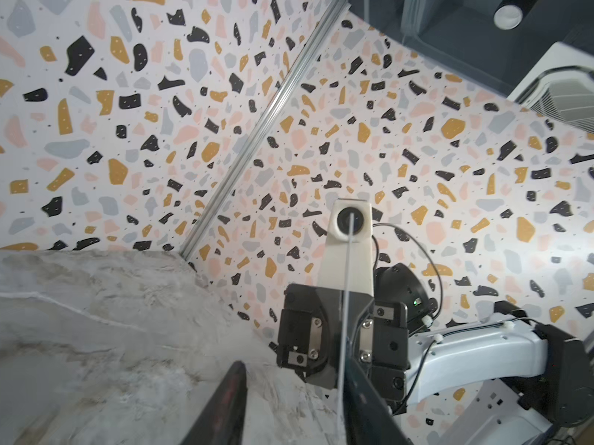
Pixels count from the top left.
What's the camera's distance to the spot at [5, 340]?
0.317 m
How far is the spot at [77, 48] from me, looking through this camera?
0.387 m
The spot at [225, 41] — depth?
0.577 m
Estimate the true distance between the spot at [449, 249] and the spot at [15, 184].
0.942 m
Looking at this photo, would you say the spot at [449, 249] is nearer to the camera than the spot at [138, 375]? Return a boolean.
false
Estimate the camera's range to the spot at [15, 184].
0.418 m
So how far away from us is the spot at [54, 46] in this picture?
0.367 m
